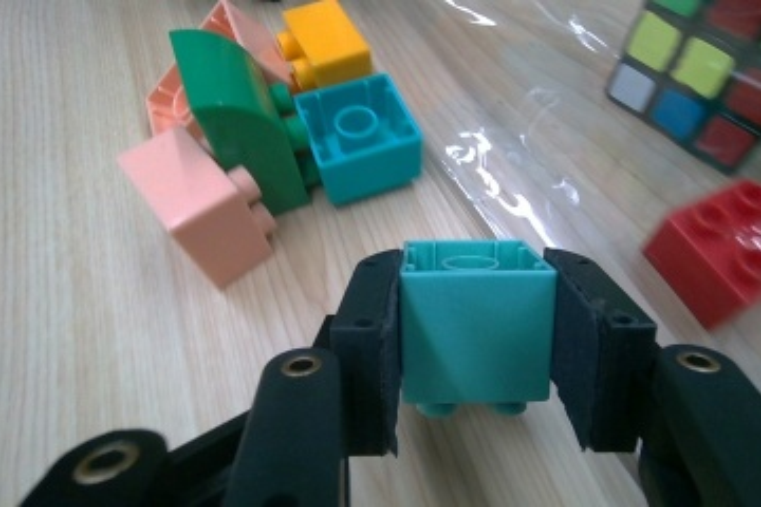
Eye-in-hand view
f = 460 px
Query: From where the camera stands, is the red block @ x=738, y=252 or the orange block @ x=328, y=39 closer?
Result: the red block
Query: I need the width of the pink block @ x=201, y=205.
Result: 2.5 centimeters
Query: Can you tell how far the teal block @ x=474, y=317 is from the camera?
Result: 8.3 centimeters
Query: distance camera the pink block @ x=201, y=205
Result: 11.1 centimeters
Query: Let me know the length of the pink block @ x=201, y=205.
Result: 4.3 centimeters
